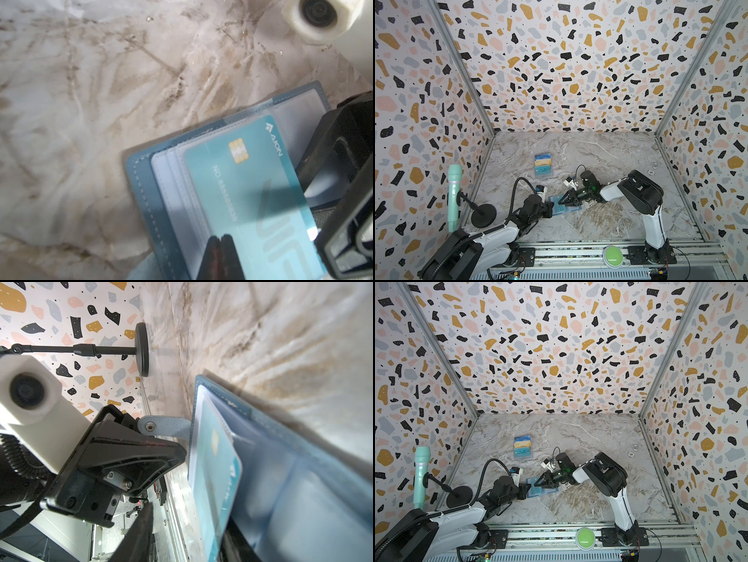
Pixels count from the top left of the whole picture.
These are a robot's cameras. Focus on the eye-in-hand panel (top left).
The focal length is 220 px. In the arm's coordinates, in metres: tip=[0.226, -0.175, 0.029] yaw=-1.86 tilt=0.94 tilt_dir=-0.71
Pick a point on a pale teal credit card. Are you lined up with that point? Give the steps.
Pale teal credit card: at (250, 200)
Where the gripper would land if lowered straight down: (200, 242)
Offset right in the picture ≈ 0.019 m
Offset up in the picture ≈ 0.018 m
Picture right, in the arm's axes = (cos(yaw), sin(yaw)) = (cos(-1.86), sin(-1.86)) = (-0.285, -0.958)
Picture up, in the arm's axes = (-sin(yaw), cos(yaw)) = (0.958, -0.285)
Move = offset right * picture right + offset up * picture up = 0.019 * (-0.285, -0.958) + 0.018 * (0.958, -0.285) = (0.012, -0.023) m
Goal = tip + move = (0.226, -0.175) + (0.012, -0.023) = (0.238, -0.198) m
Distance to move = sqrt(0.012^2 + (-0.023)^2) = 0.026 m
Lined up (within 0.02 m)? 0.026 >= 0.02, so no
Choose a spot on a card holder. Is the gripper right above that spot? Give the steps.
Card holder: at (142, 190)
Where the gripper would land if lowered straight down: (200, 242)
Offset right in the picture ≈ -0.031 m
Offset up in the picture ≈ 0.022 m
Picture right, in the arm's axes = (cos(yaw), sin(yaw)) = (cos(-1.86), sin(-1.86)) = (-0.285, -0.958)
Picture up, in the arm's axes = (-sin(yaw), cos(yaw)) = (0.958, -0.285)
Move = offset right * picture right + offset up * picture up = -0.031 * (-0.285, -0.958) + 0.022 * (0.958, -0.285) = (0.030, 0.023) m
Goal = tip + move = (0.226, -0.175) + (0.030, 0.023) = (0.256, -0.152) m
Distance to move = sqrt(0.030^2 + 0.023^2) = 0.038 m
Lined up (within 0.02 m)? 0.038 >= 0.02, so no
